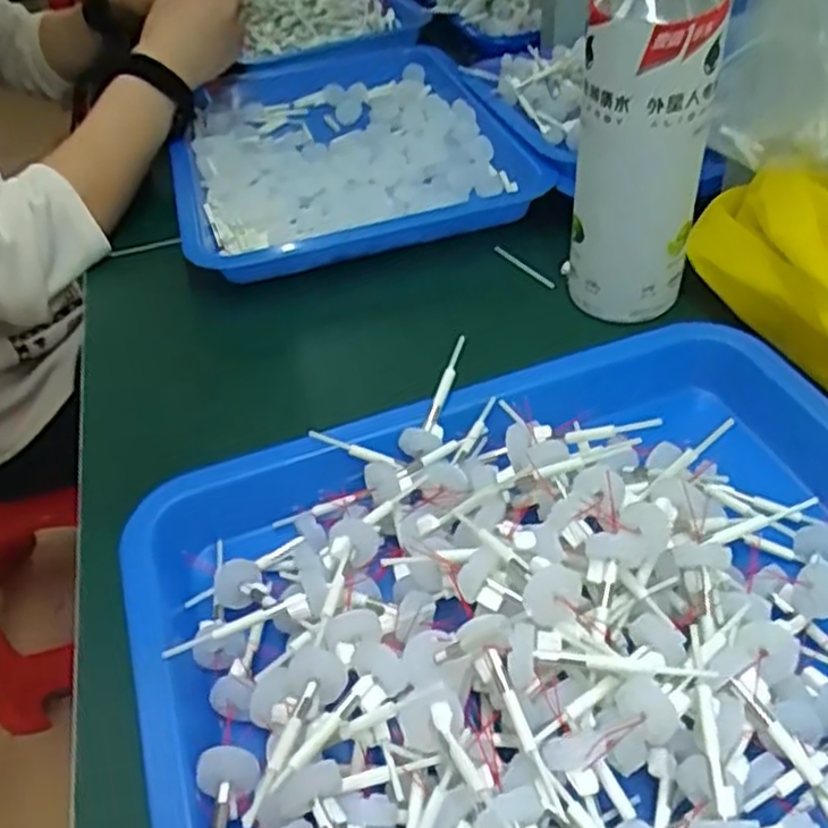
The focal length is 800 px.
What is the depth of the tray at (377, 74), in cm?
66.4
